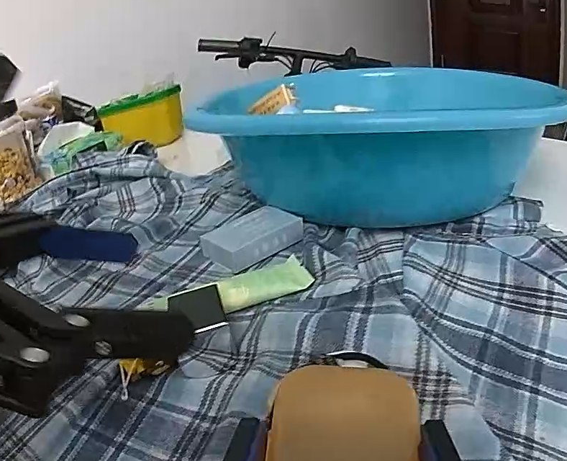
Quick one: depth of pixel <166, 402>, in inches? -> Somewhere near 8.3 inches.
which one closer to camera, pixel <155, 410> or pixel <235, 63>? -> Pixel <155, 410> sits closer.
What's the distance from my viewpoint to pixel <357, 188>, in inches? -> Maybe 11.4 inches.
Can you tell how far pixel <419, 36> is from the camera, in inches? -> Estimated at 136.2 inches.
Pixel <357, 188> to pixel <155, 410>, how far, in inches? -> Somewhere around 7.3 inches.
